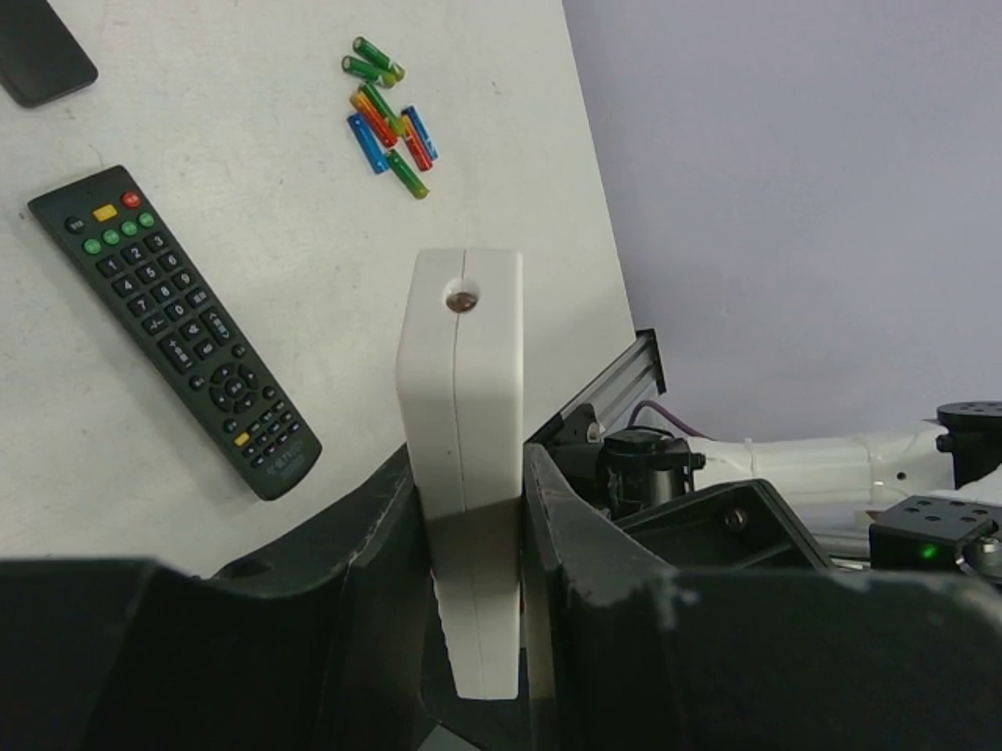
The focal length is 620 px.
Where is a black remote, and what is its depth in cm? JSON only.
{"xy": [102, 219], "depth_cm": 28.3}
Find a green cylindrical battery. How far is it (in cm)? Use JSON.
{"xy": [398, 165], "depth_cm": 45.6}
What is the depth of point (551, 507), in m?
0.100
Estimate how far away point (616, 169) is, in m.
0.763
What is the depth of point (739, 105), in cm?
66.4
